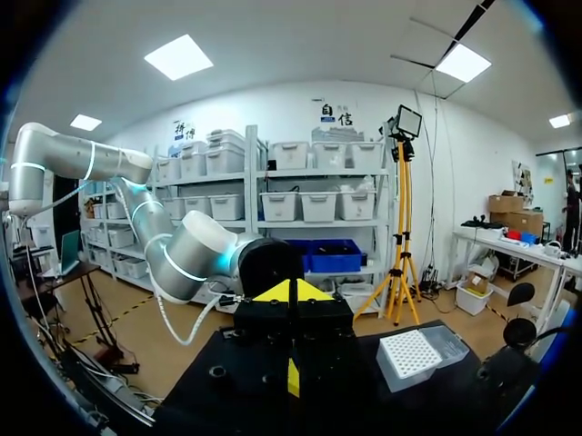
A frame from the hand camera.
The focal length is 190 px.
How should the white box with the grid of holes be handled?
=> Keep it level and grip its sides gently.
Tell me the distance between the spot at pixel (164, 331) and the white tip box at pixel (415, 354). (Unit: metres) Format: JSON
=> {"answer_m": 1.88}
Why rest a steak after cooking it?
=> Resting helps the meat keep its juices when it's cut.
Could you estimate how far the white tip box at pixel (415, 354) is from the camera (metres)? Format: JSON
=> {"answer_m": 0.25}
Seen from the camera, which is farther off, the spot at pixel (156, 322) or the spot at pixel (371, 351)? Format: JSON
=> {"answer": "spot at pixel (156, 322)"}
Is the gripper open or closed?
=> It looks closed, though its dark fingers are hard to make out.
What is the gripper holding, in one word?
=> Nothing.
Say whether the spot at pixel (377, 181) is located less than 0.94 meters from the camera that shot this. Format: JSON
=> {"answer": false}
